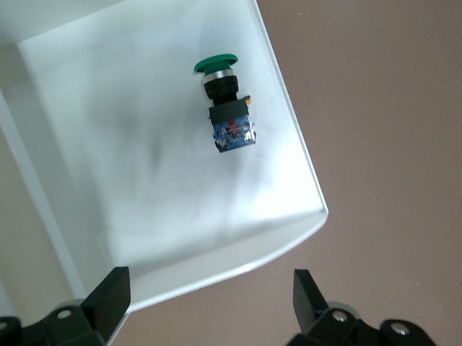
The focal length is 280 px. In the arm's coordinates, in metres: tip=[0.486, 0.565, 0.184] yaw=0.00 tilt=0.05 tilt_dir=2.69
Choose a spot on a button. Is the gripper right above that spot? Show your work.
Button: pixel (227, 108)
Spot straight below the gripper: (226, 218)
Error right in the image ~ 0.005 m
Error up in the image ~ 0.109 m
Image right, in the arm's axes = (cos(yaw), sin(yaw)) = (cos(0.00), sin(0.00)) = (1.000, 0.000)
Image up, in the arm's axes = (-sin(yaw), cos(yaw)) = (0.000, 1.000)
Move = error right * image right + error up * image up = 0.005 * (1.000, 0.000) + 0.109 * (0.000, 1.000) = (0.005, 0.109) m
Target = tip + move = (0.486, 0.565) + (0.005, 0.109) = (0.491, 0.674) m
Length of the move = sqrt(0.005**2 + 0.109**2) = 0.109 m
Lined up (within 0.02 m)? 0.109 >= 0.02, so no
